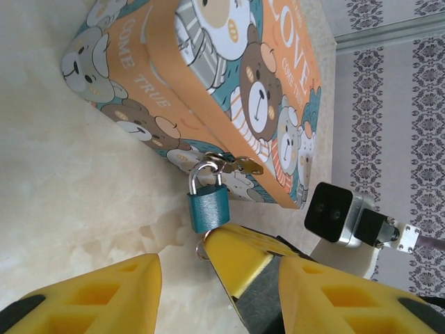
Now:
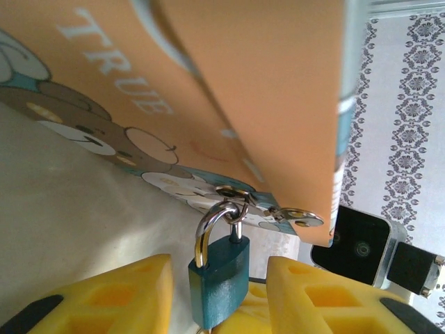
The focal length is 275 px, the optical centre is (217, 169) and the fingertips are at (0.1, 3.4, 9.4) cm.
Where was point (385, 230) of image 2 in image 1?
[350, 198]
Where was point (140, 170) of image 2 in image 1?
[165, 149]
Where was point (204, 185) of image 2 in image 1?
[199, 154]
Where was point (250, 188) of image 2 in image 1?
[220, 150]
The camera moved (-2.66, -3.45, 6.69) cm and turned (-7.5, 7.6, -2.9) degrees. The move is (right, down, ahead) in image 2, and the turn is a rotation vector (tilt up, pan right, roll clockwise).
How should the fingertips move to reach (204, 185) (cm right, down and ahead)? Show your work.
Same point in image 1: (199, 154)
Lens distortion: small
Corrected for the turn = (199, 154) rotated by (7.5, -7.6, 2.9) degrees = (163, 115)
Shift in y = 115 - 185 = -70 px
Pixels from centre = 115 - 169 = -54 px
Depth = (focal length × move down - pixels from centre × move ahead) / shift = (275 × (-3.45) - (-54) × 6.69) / (-70) = (-948.75 - (-361.26)) / (-70) = -587.49 / (-70) = 8.4 cm
Right of the camera = (x - centre x) × depth / focal length = (204 - 217) × 8.4 / 275 = -0.4 cm
Down from the camera = (y - centre y) × depth / focal length = (185 - 169) × 8.4 / 275 = 0.5 cm
From the fingertips = (right, down, depth) - fingertips = (-0.4, 0.5, 8.4) - (0.1, 3.4, 9.4) = (-0.5, -2.9, -1.0) cm
Between the fingers? no
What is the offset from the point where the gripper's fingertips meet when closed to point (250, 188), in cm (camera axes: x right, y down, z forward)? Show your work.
Same point in image 1: (220, 150)
Lens distortion: small
Corrected for the turn = (220, 150) rotated by (7.5, -7.6, 2.9) degrees = (185, 112)
Shift in y = 112 - 188 = -76 px
Pixels from centre = 112 - 169 = -57 px
Depth = (focal length × move down - pixels from centre × move ahead) / shift = (275 × (-3.45) - (-57) × 6.69) / (-76) = (-948.75 - (-381.33)) / (-76) = -567.42 / (-76) = 7.5 cm
Right of the camera = (x - centre x) × depth / focal length = (250 - 217) × 7.5 / 275 = 0.9 cm
Down from the camera = (y - centre y) × depth / focal length = (188 - 169) × 7.5 / 275 = 0.5 cm
From the fingertips = (right, down, depth) - fingertips = (0.9, 0.5, 7.5) - (0.1, 3.4, 9.4) = (0.8, -2.9, -1.9) cm
Between the fingers? no
